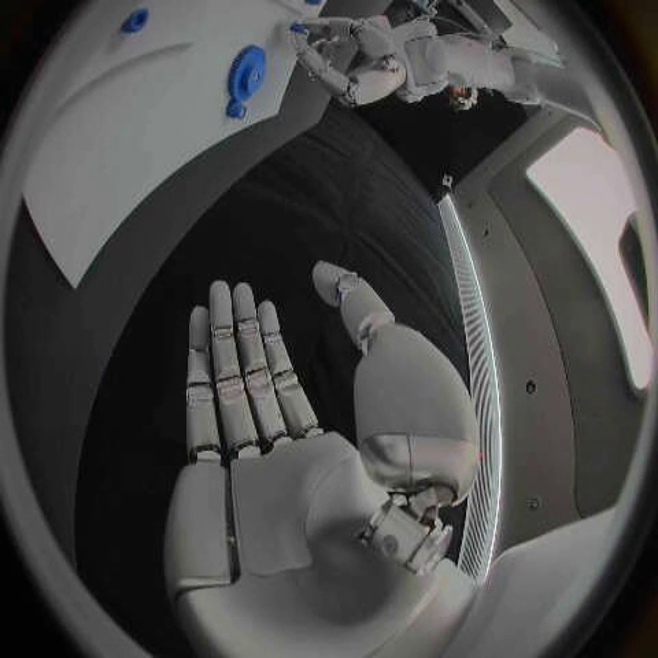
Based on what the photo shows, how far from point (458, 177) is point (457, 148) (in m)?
0.48

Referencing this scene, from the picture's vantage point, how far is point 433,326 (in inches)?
50.99

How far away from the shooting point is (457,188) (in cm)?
249.5

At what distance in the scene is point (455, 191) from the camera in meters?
2.53

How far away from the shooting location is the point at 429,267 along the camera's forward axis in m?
1.60

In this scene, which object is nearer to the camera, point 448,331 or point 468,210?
point 448,331

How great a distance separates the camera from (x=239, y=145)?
0.779 feet

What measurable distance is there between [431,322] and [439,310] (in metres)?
0.26

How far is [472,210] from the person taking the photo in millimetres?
2040

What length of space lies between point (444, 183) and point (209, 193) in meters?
3.91

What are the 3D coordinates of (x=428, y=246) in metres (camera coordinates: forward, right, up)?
(1.778, 1.147, 0.729)

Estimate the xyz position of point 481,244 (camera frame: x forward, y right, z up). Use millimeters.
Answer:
(1761, 2008, 857)

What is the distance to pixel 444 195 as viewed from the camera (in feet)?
9.06

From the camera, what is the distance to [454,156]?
2.14 meters

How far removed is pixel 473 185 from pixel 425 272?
7.059ft

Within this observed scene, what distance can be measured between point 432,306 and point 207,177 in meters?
1.59

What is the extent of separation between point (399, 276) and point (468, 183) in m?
2.74

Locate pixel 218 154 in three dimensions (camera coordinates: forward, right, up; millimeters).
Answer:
(198, -154, 204)

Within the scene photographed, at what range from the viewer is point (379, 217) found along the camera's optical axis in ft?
4.47
